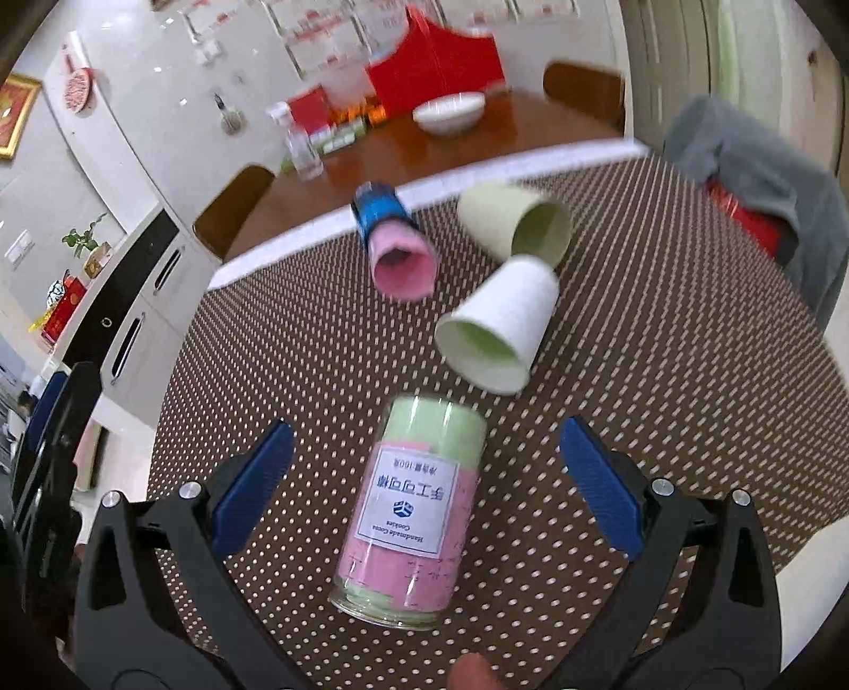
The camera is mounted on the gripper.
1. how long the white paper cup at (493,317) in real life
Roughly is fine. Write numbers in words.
ten centimetres
